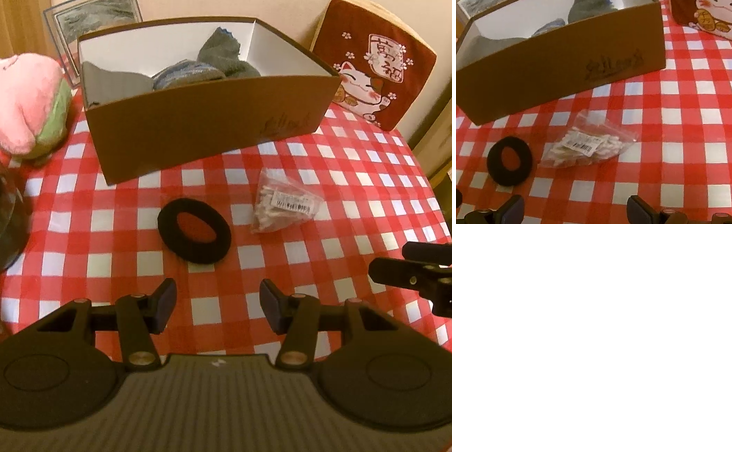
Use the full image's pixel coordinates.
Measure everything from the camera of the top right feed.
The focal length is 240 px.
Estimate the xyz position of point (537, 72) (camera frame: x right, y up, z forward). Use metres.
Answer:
(-0.081, 0.059, 0.343)

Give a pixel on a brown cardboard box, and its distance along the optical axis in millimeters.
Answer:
[557,73], 351 millimeters

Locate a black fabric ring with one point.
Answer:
[509, 160]

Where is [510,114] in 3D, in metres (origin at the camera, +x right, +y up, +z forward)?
(-0.141, -0.002, 0.392)

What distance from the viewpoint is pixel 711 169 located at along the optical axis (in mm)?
251

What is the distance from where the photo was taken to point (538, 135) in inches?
13.73

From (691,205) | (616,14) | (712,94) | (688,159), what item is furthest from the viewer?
(712,94)

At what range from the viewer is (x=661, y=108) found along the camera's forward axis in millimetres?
326

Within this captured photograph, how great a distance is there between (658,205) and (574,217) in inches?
3.78

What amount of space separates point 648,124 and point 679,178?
0.087 meters

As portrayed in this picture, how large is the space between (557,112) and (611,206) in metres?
0.173

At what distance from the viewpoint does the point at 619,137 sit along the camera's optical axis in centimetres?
31.2

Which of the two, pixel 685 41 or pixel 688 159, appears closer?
pixel 688 159

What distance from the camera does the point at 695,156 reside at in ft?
0.878

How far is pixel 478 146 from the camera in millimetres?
368

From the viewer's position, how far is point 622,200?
0.842 feet

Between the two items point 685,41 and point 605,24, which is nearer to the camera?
point 605,24

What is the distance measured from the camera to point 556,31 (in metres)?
0.301

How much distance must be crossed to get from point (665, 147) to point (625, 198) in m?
0.081
